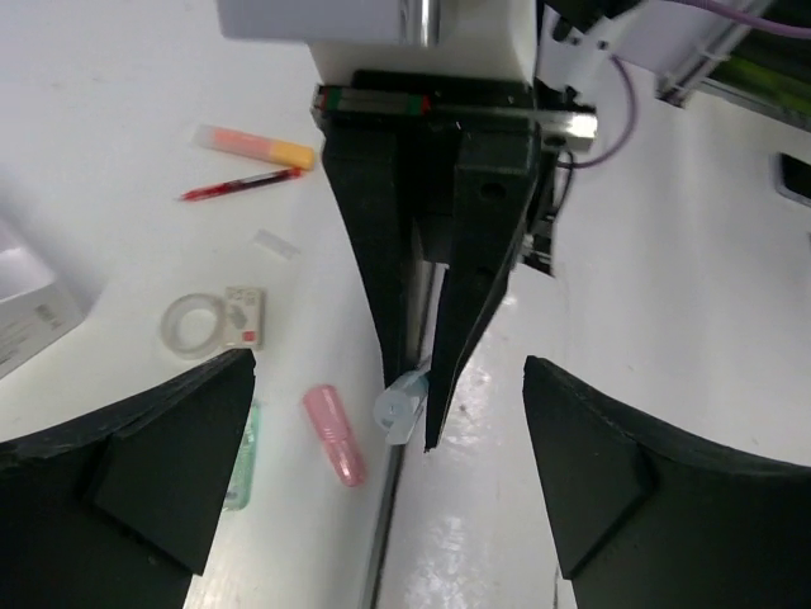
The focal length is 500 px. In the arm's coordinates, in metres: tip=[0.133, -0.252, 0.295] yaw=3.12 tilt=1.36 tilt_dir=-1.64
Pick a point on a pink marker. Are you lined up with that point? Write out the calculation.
Pink marker: at (322, 402)
Where the gripper would land if it went straight down: (317, 487)
Gap right in the image ≈ -0.003 m
Gap up in the image ≈ 0.064 m
Image right, in the arm's axes = (cos(yaw), sin(yaw)) = (cos(3.12), sin(3.12)) = (-1.000, 0.022)
Image up, in the arm's axes = (-sin(yaw), cos(yaw)) = (-0.022, -1.000)
Move = gap right × image right + gap up × image up = -0.003 × (-1.000, 0.022) + 0.064 × (-0.022, -1.000) = (0.002, -0.064) m
Target = tip + move = (0.133, -0.252) + (0.002, -0.064) = (0.135, -0.316) m
Length of the move = √(0.002² + (-0.064)²) = 0.064 m
Lined up (within 0.02 m)? 0.064 ≥ 0.02, so no
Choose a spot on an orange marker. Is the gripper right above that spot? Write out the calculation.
Orange marker: at (218, 138)
Where the gripper would land if it went straight down: (317, 487)
Gap right in the image ≈ -0.130 m
Gap up in the image ≈ 0.320 m
Image right, in the arm's axes = (cos(yaw), sin(yaw)) = (cos(3.12), sin(3.12)) = (-1.000, 0.022)
Image up, in the arm's axes = (-sin(yaw), cos(yaw)) = (-0.022, -1.000)
Move = gap right × image right + gap up × image up = -0.130 × (-1.000, 0.022) + 0.320 × (-0.022, -1.000) = (0.123, -0.323) m
Target = tip + move = (0.133, -0.252) + (0.123, -0.323) = (0.256, -0.575) m
Length of the move = √(0.123² + (-0.323)²) = 0.346 m
Lined up (within 0.02 m)? 0.346 ≥ 0.02, so no
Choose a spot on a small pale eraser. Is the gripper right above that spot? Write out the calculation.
Small pale eraser: at (243, 301)
Where the gripper would land if it went straight down: (317, 487)
Gap right in the image ≈ -0.078 m
Gap up in the image ≈ 0.144 m
Image right, in the arm's axes = (cos(yaw), sin(yaw)) = (cos(3.12), sin(3.12)) = (-1.000, 0.022)
Image up, in the arm's axes = (-sin(yaw), cos(yaw)) = (-0.022, -1.000)
Move = gap right × image right + gap up × image up = -0.078 × (-1.000, 0.022) + 0.144 × (-0.022, -1.000) = (0.075, -0.146) m
Target = tip + move = (0.133, -0.252) + (0.075, -0.146) = (0.208, -0.398) m
Length of the move = √(0.075² + (-0.146)²) = 0.164 m
Lined up (within 0.02 m)? 0.164 ≥ 0.02, so no
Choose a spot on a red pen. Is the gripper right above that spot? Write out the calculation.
Red pen: at (288, 174)
Where the gripper would land if it went straight down: (317, 487)
Gap right in the image ≈ -0.058 m
Gap up in the image ≈ 0.294 m
Image right, in the arm's axes = (cos(yaw), sin(yaw)) = (cos(3.12), sin(3.12)) = (-1.000, 0.022)
Image up, in the arm's axes = (-sin(yaw), cos(yaw)) = (-0.022, -1.000)
Move = gap right × image right + gap up × image up = -0.058 × (-1.000, 0.022) + 0.294 × (-0.022, -1.000) = (0.052, -0.295) m
Target = tip + move = (0.133, -0.252) + (0.052, -0.295) = (0.185, -0.547) m
Length of the move = √(0.052² + (-0.295)²) = 0.300 m
Lined up (within 0.02 m)? 0.300 ≥ 0.02, so no
